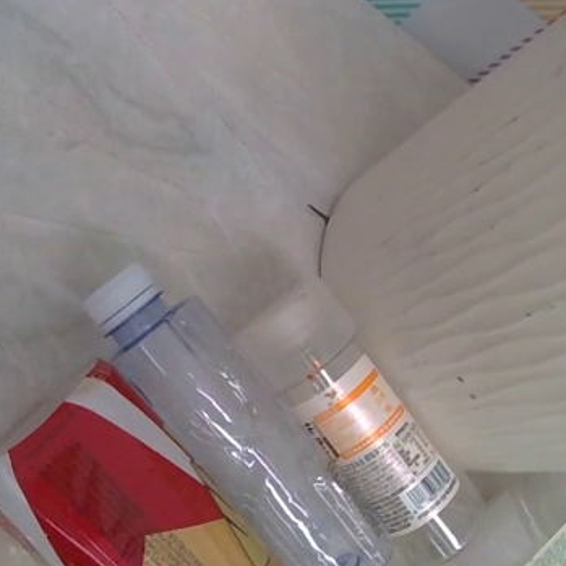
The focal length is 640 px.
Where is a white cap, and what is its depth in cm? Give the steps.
Location: (132, 291)
Opposite edges: (92, 319), (148, 275)
Size in the image = √((148 - 92)² + (319 - 275)²) = 71 px
Actual size ≈ 3.1 cm
Depth = focal length · actual size / size in the image = 640 · 3.1 / 71 = 27.9 cm
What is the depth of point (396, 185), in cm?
35.7
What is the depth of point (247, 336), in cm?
33.2
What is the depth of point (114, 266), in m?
0.325
